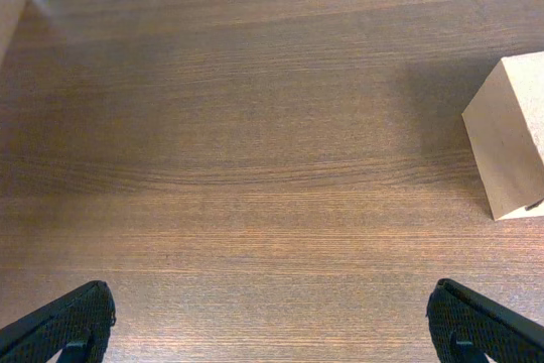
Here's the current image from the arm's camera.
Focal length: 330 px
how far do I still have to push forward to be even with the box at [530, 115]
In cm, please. roughly 20.2 cm
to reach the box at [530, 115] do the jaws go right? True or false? true
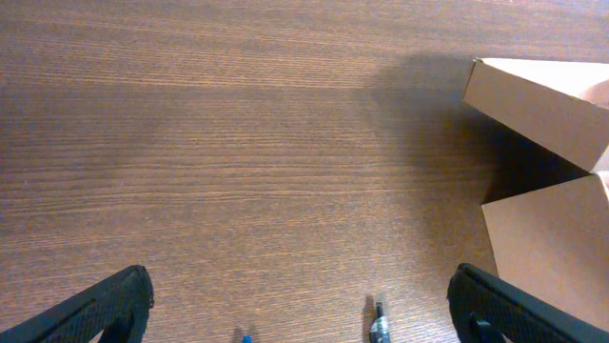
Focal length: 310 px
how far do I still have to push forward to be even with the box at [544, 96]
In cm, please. roughly 14.8 cm
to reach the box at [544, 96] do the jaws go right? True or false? true
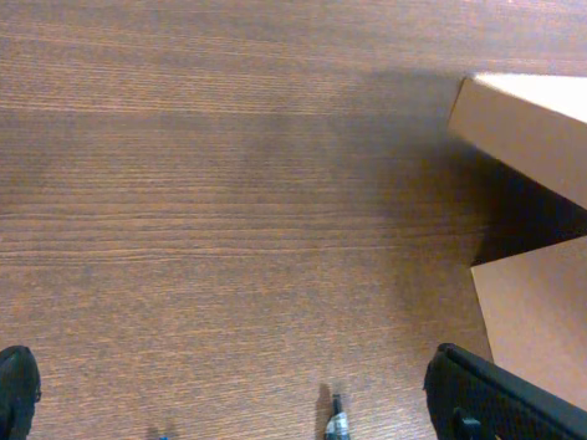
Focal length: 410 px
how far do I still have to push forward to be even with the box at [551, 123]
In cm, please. roughly 14.7 cm
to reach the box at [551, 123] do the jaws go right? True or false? true
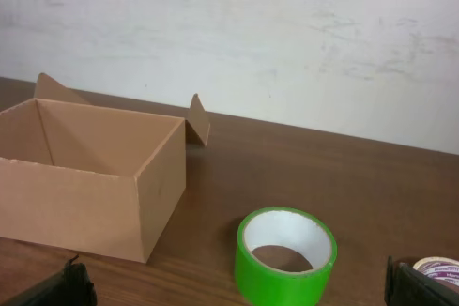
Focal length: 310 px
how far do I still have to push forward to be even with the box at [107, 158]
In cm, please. roughly 29.8 cm
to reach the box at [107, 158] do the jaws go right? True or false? false
